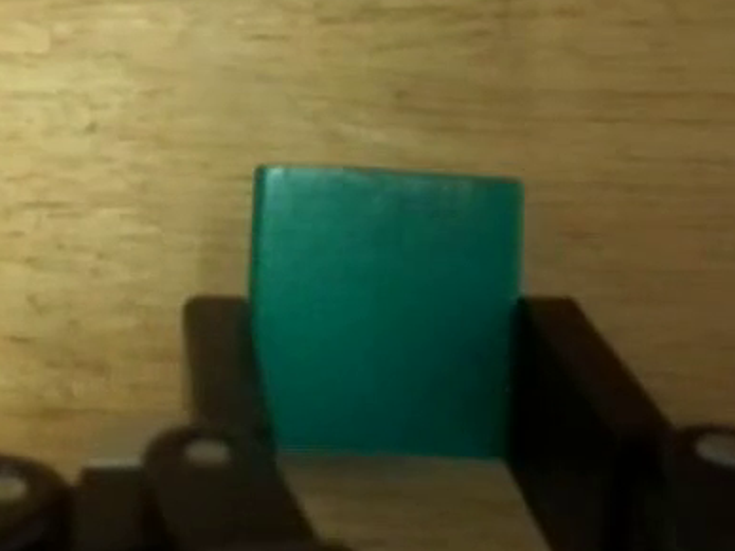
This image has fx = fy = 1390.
[request] depth from camera for the point at [552, 305]
[reply] Approximately 169 millimetres.
[request] How far back from the lens is the green block located at [385, 311]?
[reply] Approximately 167 millimetres.
[request] which of the point at [599, 377] and the point at [69, 284] does the camera see from farther away
[reply] The point at [69, 284].
